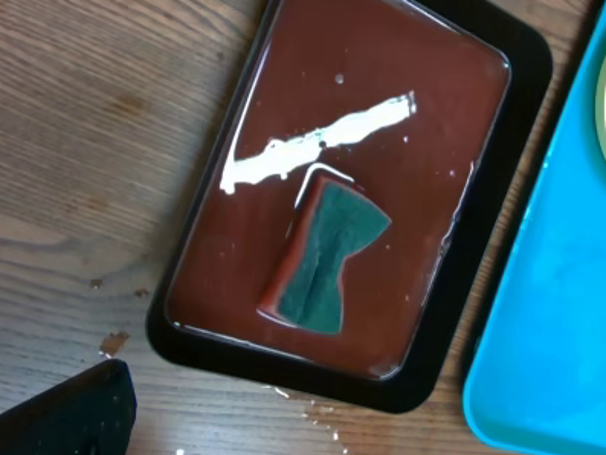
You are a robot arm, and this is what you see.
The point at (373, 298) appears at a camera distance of 35 centimeters.
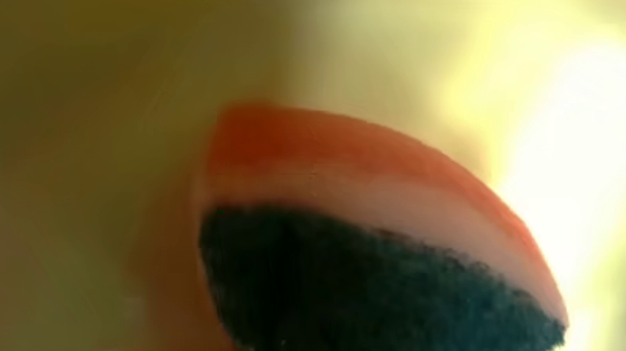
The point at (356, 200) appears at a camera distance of 8 centimeters.
